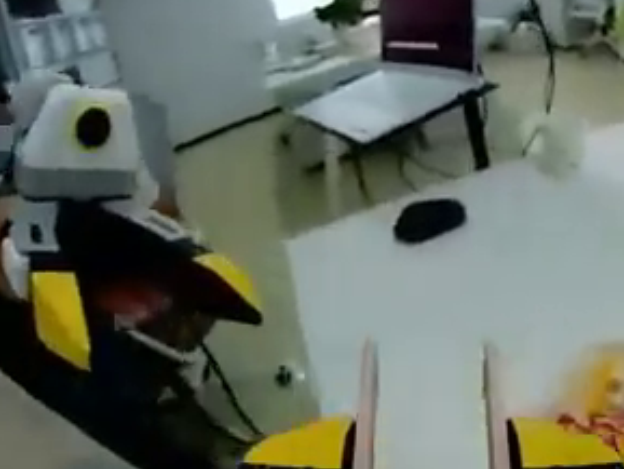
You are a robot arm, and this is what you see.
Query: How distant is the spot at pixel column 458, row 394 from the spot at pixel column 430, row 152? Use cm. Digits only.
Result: 245.2
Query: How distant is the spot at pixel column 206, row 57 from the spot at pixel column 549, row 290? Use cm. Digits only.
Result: 430.9
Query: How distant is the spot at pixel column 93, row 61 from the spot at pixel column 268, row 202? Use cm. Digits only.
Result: 148.9
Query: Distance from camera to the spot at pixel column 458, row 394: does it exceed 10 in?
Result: yes
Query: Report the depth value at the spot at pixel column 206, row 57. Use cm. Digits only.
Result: 413.7
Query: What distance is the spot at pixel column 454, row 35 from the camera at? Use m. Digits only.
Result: 0.733
